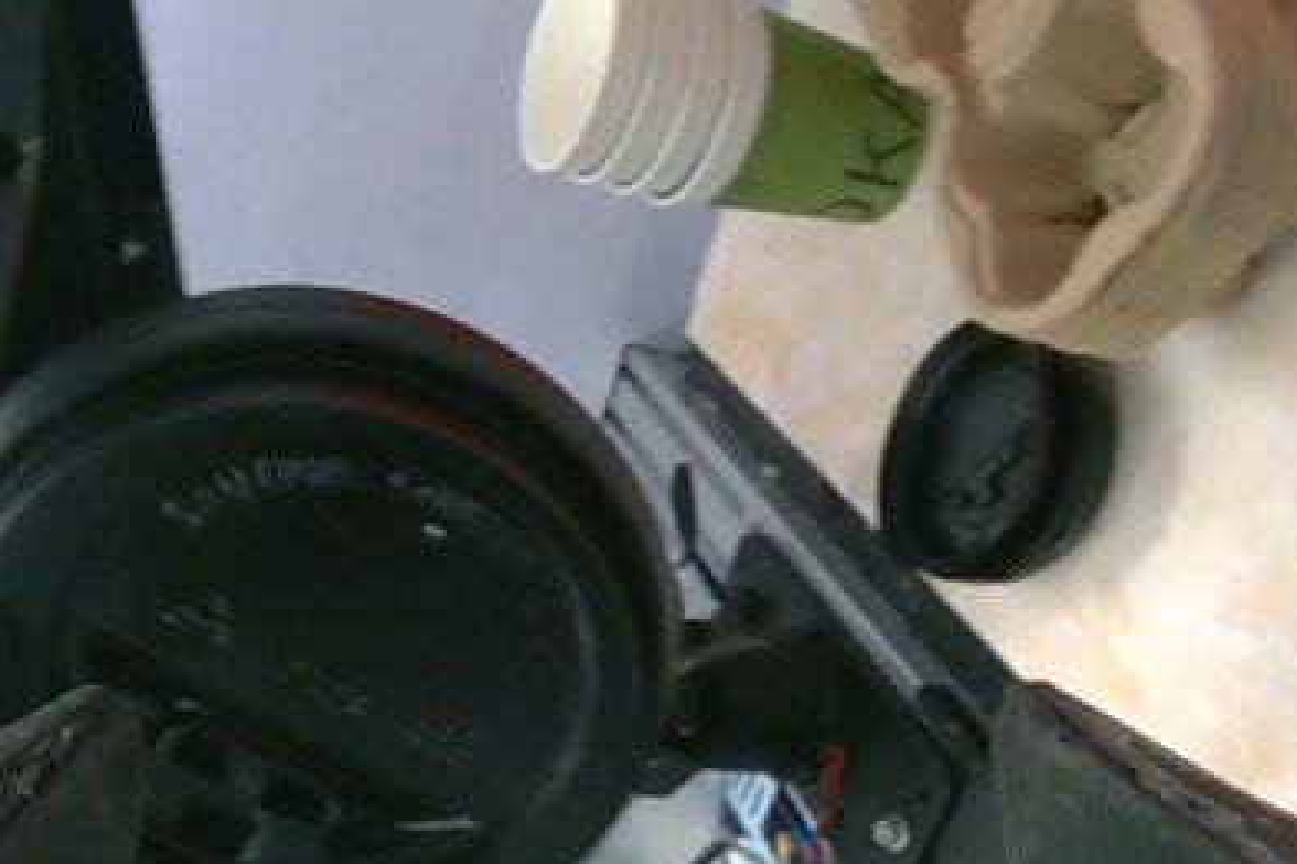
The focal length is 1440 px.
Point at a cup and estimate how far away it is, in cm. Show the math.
Pixel: (765, 124)
Endpoints: (691, 203), (757, 5)
Apparent span = sqrt((757 - 691)**2 + (203 - 5)**2) = 209 px
Actual span ~ 7.8 cm
Depth = focal length * actual span / apparent span = 1440 * 7.8 / 209 = 53.7 cm
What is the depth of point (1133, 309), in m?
0.396
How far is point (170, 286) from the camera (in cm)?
23.8
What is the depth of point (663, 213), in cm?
83.4
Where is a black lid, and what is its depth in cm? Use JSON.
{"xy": [1000, 435], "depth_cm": 49.4}
